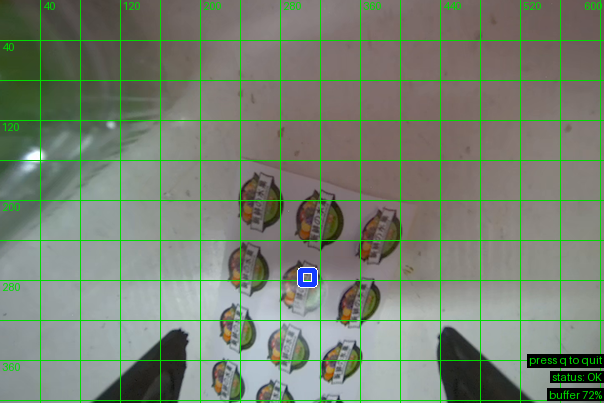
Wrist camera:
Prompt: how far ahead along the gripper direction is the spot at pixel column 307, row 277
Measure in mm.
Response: 33 millimetres

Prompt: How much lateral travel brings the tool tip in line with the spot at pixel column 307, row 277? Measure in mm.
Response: left by 4 millimetres

